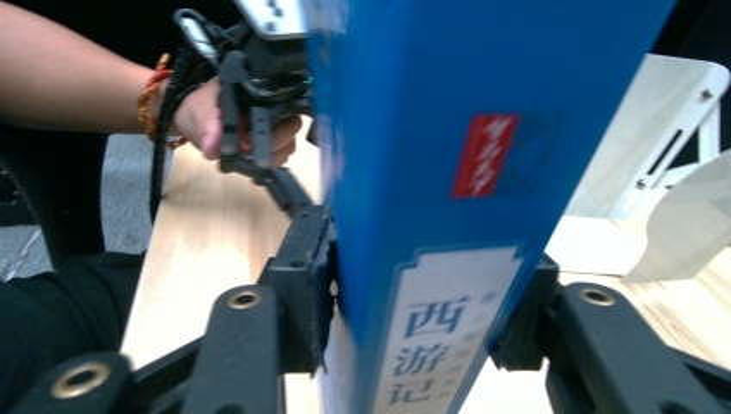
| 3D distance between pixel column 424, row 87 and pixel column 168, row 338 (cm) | 28 |
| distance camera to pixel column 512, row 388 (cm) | 25 |
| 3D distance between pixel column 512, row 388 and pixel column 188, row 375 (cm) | 25 |
